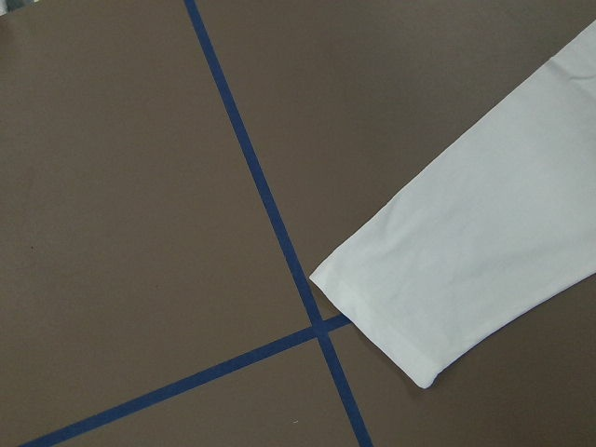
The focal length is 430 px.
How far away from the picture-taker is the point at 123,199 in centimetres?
38.7

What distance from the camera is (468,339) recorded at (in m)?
0.349

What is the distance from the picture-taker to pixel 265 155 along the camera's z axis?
38.9 cm

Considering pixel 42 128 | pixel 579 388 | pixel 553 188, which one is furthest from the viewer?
pixel 42 128

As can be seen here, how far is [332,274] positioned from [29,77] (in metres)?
0.343

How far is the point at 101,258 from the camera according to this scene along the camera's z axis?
378mm

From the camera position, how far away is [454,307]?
0.354m

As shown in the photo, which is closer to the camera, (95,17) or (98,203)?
(98,203)

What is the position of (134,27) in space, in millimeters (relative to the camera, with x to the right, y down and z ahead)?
(-159, -193, 419)

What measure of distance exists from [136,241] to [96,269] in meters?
0.042

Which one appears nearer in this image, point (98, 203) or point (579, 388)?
point (579, 388)

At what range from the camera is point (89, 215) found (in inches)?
15.18

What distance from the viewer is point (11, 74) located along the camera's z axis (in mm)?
414

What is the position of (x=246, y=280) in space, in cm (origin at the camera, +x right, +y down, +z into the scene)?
(-4.4, 4.7, 36.9)

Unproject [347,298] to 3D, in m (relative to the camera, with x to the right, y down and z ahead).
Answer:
(0.041, 0.060, 0.359)

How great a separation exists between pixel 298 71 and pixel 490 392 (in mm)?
321

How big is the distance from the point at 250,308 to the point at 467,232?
194 mm

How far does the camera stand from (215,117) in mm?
398

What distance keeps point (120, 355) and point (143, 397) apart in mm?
40

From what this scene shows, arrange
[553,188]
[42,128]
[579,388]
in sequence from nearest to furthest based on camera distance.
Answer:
[579,388] < [553,188] < [42,128]

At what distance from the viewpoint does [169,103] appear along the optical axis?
0.402 metres

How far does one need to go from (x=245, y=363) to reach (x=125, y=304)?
0.378 ft
